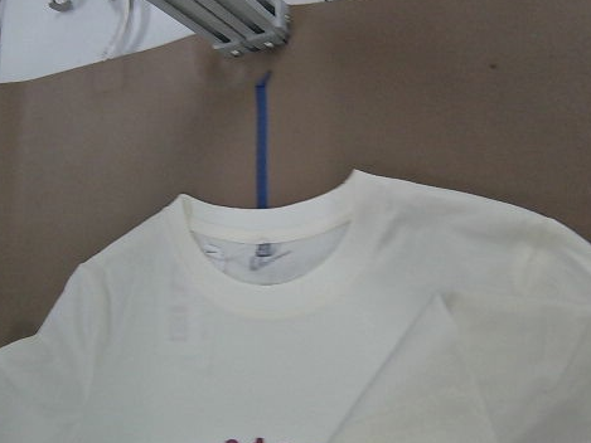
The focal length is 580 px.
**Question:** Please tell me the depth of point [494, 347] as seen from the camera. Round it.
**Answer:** about 23cm

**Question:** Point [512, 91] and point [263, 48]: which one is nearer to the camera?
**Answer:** point [512, 91]

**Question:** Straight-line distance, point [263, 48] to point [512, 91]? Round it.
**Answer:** about 20cm

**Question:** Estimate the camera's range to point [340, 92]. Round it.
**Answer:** about 46cm

